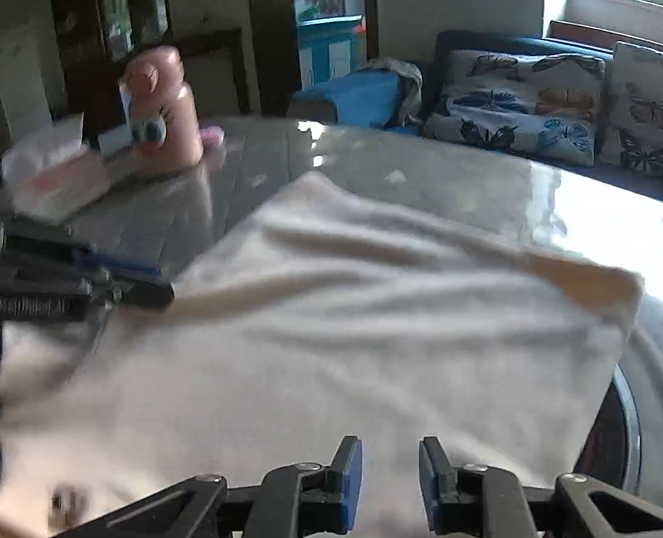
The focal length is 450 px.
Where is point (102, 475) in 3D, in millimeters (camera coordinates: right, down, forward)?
(-114, 92, 180)

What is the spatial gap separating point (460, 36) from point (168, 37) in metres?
2.140

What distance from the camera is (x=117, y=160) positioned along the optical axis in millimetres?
628

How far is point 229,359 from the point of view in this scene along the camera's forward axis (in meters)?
0.247

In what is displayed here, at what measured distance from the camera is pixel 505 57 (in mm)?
1509

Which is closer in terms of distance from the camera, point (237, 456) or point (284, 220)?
point (237, 456)

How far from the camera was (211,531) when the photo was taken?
0.072 m

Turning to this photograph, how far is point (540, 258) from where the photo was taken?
28.6 centimetres

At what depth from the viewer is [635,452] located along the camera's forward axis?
0.165m

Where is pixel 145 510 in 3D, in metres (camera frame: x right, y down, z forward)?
(-0.037, 0.044, 0.072)

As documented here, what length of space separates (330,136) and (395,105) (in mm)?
1183

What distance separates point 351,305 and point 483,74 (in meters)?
1.609

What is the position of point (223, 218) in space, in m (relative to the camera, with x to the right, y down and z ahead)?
(-0.098, -0.047, 0.402)

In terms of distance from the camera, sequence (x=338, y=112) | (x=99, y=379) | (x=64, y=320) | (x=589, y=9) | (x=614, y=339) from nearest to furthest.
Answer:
1. (x=64, y=320)
2. (x=614, y=339)
3. (x=99, y=379)
4. (x=338, y=112)
5. (x=589, y=9)

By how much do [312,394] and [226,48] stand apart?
9.424ft

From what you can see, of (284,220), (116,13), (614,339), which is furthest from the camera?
(116,13)

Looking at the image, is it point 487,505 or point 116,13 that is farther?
point 116,13

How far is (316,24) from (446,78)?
1830 millimetres

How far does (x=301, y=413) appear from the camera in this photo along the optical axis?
211mm

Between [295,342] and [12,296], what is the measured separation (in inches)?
6.12

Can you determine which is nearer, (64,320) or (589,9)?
(64,320)

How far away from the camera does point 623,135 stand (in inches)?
51.16

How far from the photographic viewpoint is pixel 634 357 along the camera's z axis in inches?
8.38
